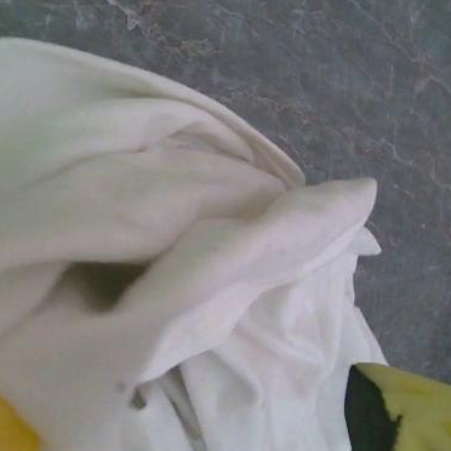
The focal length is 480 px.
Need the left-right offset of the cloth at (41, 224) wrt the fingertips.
Left 50 mm

